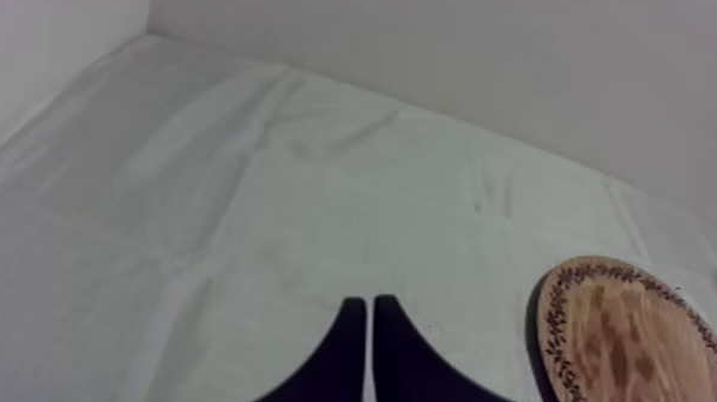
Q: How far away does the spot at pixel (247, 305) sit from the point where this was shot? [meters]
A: That's 0.327 meters.
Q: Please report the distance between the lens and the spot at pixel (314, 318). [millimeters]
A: I'd estimate 332 millimeters.
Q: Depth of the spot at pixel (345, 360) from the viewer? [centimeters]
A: Roughly 8.5 centimeters.
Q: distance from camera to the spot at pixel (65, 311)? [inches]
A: 10.9 inches.
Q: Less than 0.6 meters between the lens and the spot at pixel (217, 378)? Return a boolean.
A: true
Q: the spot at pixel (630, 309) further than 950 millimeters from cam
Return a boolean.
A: false
